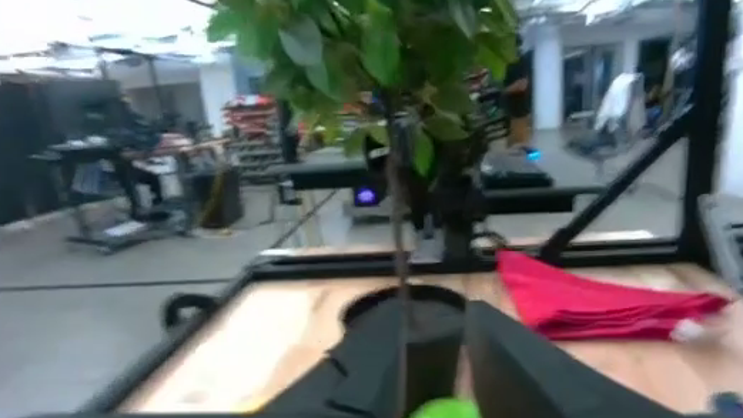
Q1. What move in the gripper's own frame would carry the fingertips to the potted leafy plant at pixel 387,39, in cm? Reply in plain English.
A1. About 1.5cm to the left, 7.6cm up and 23.2cm forward.

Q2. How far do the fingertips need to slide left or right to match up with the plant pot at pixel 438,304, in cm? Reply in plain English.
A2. Estimate: 3.6cm to the right.

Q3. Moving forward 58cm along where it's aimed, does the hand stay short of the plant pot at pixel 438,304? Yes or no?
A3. no

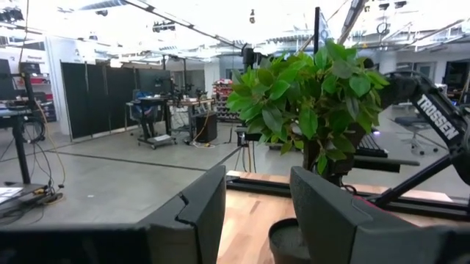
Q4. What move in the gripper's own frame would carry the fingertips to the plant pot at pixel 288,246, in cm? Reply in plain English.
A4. About 8.7cm to the right, 30.2cm down and 25.8cm forward.

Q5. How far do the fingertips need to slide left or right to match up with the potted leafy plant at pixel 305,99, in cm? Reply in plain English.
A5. Estimate: 8.3cm to the right.

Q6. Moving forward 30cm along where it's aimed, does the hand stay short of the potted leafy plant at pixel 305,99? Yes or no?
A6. no

